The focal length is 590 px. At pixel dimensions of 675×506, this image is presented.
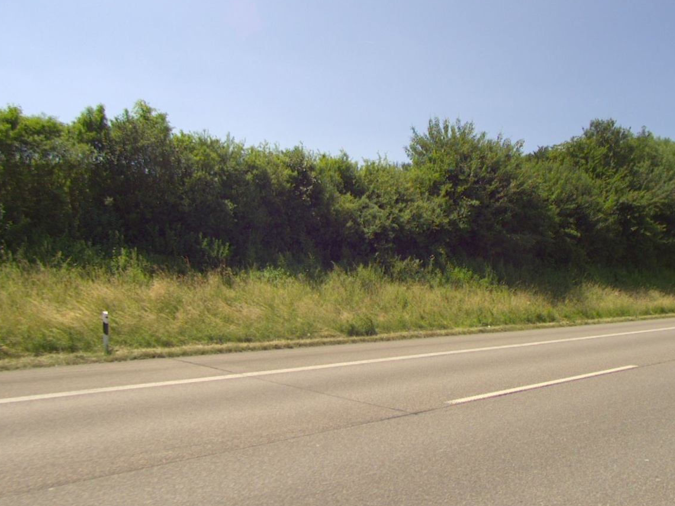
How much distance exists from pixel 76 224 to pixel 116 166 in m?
2.39

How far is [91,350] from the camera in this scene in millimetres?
13378

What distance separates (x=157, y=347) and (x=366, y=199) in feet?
52.2

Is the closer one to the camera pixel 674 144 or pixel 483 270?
pixel 483 270

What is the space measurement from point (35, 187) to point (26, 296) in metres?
6.06

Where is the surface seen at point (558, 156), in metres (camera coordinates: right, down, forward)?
(19.38, -8.11, 52.58)

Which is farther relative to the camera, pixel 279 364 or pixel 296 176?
pixel 296 176

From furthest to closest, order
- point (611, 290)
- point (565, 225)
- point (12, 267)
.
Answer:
1. point (565, 225)
2. point (611, 290)
3. point (12, 267)

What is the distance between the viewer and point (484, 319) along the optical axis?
24518 mm

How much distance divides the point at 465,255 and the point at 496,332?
41.1 ft

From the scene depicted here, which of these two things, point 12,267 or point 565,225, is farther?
point 565,225

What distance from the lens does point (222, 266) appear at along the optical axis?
20.7 meters

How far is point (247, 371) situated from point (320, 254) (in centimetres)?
1485

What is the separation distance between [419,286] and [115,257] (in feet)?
42.0

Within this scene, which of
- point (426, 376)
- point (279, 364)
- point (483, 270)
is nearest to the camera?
point (426, 376)

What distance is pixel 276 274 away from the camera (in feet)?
71.5

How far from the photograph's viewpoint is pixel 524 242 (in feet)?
109

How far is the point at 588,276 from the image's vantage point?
39.6 metres

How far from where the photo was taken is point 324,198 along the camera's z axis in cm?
2566

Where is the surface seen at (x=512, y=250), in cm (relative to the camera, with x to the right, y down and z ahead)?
(1010, -16, 3422)

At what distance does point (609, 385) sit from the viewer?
9.07 meters

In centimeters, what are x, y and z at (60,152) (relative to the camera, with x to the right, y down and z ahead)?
(-914, -315, 1936)

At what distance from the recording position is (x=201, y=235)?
67.4 feet
